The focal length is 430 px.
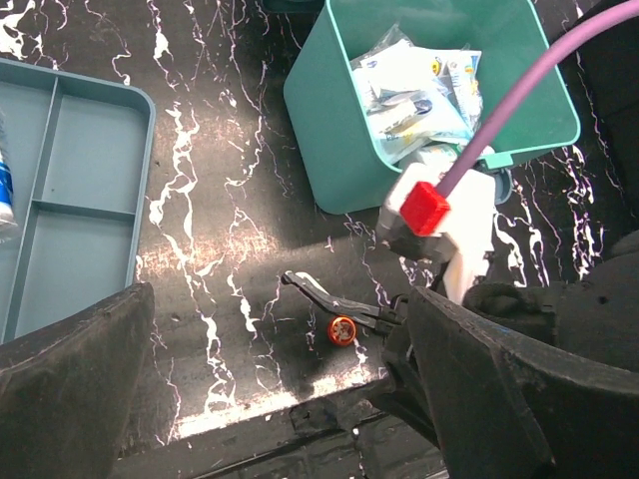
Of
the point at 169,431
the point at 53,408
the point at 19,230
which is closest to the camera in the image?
the point at 53,408

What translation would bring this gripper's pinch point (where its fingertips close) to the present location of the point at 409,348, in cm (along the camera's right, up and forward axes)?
(5.8, -3.5, 6.8)

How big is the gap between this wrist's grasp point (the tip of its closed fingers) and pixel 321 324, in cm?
25.0

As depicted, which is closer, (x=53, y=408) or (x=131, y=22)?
(x=53, y=408)

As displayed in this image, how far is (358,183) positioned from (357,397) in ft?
0.64

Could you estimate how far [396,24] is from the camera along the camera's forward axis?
39.6 centimetres

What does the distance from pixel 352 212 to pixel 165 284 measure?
0.19 m

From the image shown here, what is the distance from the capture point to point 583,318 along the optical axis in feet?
0.48

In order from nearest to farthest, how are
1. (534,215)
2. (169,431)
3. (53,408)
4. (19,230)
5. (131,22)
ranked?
1. (53,408)
2. (19,230)
3. (169,431)
4. (131,22)
5. (534,215)

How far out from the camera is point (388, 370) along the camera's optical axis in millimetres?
229

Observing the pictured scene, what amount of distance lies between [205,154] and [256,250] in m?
0.10

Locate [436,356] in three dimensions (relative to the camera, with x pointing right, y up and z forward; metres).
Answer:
(0.033, -0.033, 0.125)

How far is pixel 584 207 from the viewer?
56.4 centimetres

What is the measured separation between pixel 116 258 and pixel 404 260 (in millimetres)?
271

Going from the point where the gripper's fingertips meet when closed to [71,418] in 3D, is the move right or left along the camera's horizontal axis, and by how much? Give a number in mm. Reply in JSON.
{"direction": "left", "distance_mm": 40}

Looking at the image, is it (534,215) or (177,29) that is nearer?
(177,29)

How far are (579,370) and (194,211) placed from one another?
33.2cm

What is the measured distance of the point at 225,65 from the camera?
41.4cm

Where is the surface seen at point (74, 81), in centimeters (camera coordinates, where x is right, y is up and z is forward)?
(-19.6, 12.7, 33.0)

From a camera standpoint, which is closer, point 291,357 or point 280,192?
point 291,357

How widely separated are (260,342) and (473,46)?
376 millimetres

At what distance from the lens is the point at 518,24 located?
1.381ft

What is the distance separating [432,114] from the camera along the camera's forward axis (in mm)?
393

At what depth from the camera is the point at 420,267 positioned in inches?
17.64

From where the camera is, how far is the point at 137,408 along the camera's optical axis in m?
0.32

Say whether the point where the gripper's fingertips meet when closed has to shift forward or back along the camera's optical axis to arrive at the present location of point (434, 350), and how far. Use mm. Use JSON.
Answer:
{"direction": "back", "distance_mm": 22}

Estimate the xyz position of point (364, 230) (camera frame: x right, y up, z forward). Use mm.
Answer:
(44, 9, 431)
